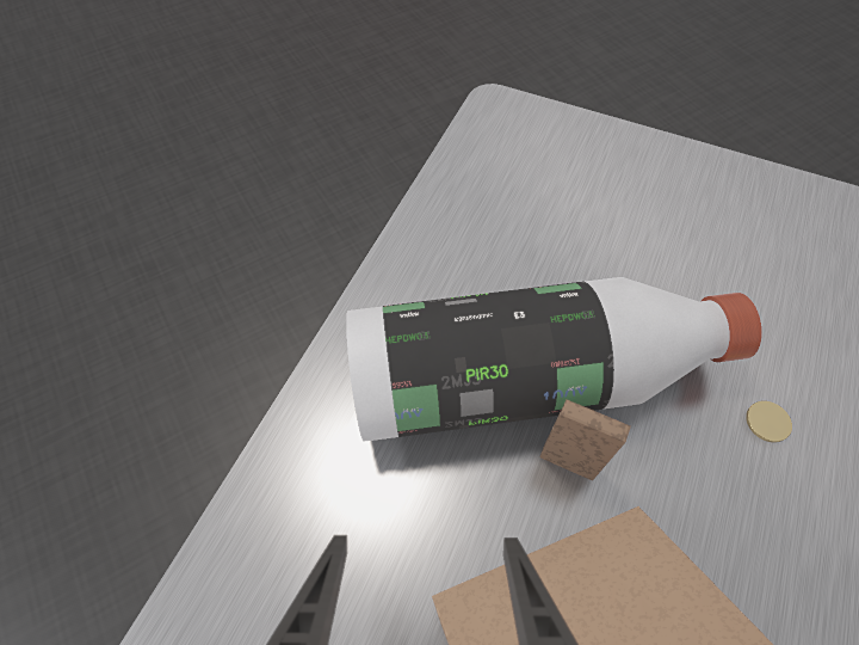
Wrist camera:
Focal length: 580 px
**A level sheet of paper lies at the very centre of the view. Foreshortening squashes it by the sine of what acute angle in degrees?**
60°.

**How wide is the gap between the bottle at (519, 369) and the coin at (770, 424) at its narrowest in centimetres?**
2.5 cm.

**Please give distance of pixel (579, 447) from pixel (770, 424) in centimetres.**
10.2 cm.

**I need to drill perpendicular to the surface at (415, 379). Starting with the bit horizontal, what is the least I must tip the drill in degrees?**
56°.

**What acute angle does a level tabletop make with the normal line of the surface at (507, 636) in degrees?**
53°.

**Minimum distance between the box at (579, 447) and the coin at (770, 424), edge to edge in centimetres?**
7.4 cm.

